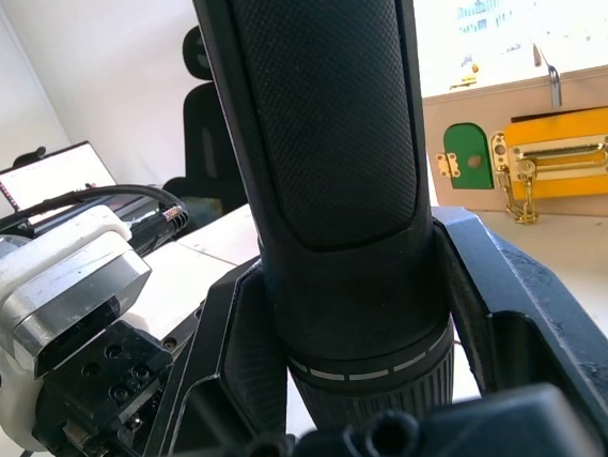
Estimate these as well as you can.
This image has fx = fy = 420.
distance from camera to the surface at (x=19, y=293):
11.2 cm
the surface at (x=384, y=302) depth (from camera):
7.4 cm
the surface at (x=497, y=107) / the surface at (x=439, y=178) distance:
9.8 cm
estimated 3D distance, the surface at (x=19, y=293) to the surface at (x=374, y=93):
10.7 cm
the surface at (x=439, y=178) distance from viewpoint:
44.1 cm
